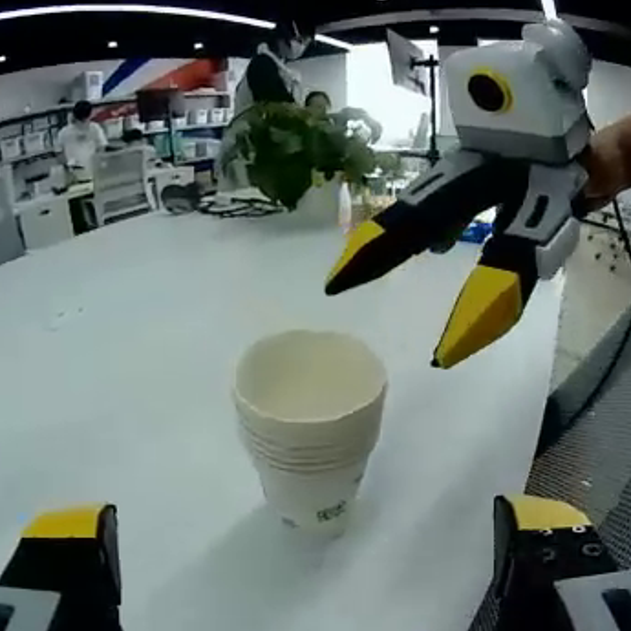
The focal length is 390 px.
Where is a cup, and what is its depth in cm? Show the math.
Position in the image: (308, 388)
Opposite edges: (237, 417), (376, 441)
Size in the image = √((376 - 237)² + (441 - 417)²) = 141 px
Physical size ≈ 6.5 cm
Distance from the camera = focal length · physical size / size in the image = 390 · 6.5 / 141 = 18.0 cm
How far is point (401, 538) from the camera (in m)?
0.211
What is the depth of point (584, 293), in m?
2.412
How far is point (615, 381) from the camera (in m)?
0.241
